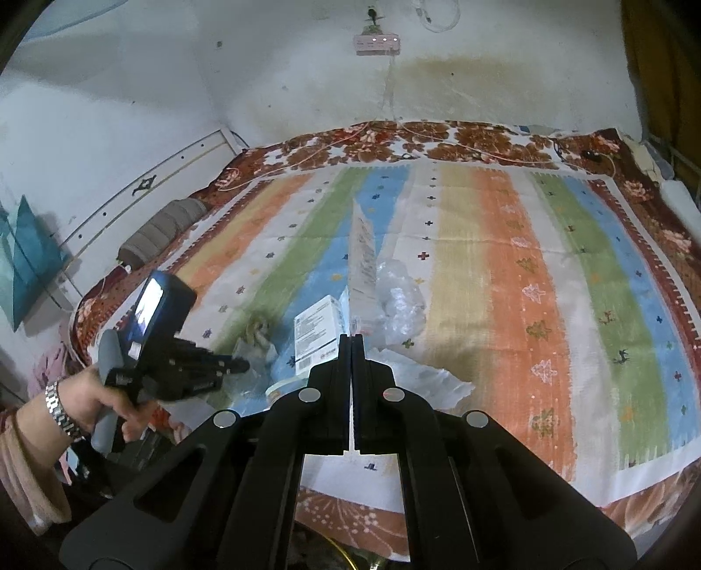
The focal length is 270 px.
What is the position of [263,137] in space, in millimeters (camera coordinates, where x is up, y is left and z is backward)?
(756, 456, -1275)

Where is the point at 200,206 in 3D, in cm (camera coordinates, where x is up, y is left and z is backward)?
(27.2, 56.8, -90.4)

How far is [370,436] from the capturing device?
0.216ft

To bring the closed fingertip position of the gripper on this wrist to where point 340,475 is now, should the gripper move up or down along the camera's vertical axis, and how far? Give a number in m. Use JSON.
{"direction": "down", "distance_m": 0.171}

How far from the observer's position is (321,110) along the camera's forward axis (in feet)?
3.539

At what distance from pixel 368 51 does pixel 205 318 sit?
3.667 ft

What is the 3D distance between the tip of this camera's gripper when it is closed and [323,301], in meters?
0.242

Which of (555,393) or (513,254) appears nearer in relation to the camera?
(555,393)

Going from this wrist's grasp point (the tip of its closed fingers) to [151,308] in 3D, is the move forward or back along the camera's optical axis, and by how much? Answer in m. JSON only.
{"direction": "forward", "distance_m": 0.054}

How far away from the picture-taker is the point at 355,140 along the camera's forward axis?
3.393 feet

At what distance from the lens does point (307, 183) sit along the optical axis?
863 millimetres

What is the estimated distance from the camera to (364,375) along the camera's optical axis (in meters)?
0.092

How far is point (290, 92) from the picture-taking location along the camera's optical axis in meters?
1.050

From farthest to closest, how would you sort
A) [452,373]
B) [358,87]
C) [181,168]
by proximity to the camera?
[181,168] → [358,87] → [452,373]

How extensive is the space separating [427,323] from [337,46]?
1148 millimetres

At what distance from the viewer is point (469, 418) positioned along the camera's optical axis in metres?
0.065

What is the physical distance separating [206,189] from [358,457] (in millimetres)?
1225

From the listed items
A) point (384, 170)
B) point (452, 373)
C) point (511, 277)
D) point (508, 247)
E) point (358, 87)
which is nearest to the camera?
point (452, 373)

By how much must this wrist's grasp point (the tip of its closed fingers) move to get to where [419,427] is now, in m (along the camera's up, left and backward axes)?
(-0.004, -0.018, 0.066)

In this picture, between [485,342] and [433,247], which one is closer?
[485,342]

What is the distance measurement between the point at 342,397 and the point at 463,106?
1156mm

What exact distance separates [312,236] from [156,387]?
1.552ft

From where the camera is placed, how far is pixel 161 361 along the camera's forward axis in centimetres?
18.3

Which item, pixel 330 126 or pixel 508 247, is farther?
pixel 330 126

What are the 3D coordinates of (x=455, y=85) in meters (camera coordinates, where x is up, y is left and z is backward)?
(0.756, -0.424, -0.800)

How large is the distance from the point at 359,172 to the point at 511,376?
0.738 meters

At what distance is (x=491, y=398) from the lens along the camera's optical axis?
0.254 metres
